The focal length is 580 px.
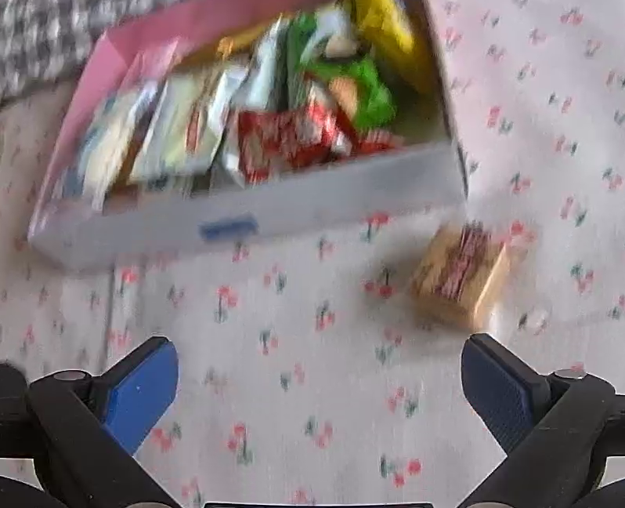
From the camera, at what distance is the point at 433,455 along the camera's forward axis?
22.6 cm

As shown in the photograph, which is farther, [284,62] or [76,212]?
[284,62]

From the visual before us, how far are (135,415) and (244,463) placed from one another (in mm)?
157

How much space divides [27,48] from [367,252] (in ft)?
1.236

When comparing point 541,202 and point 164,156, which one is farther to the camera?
point 164,156

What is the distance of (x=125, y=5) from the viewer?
0.427m

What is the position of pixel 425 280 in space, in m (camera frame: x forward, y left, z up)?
(0.246, -0.048, -0.011)

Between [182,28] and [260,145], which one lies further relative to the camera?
[182,28]

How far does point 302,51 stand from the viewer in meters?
0.314

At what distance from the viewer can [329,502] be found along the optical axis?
229mm

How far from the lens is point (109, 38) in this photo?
0.415 m

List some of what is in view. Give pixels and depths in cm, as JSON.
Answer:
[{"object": "pink-lined white box", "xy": [289, 205], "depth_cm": 28.4}]

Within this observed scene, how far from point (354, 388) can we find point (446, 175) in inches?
4.16

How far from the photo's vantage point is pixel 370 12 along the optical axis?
297 millimetres

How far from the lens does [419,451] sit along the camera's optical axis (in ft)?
0.749

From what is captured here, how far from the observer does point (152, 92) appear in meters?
0.343

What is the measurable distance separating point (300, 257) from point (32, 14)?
0.365m

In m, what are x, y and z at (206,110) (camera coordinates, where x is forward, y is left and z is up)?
(0.316, 0.060, 0.080)
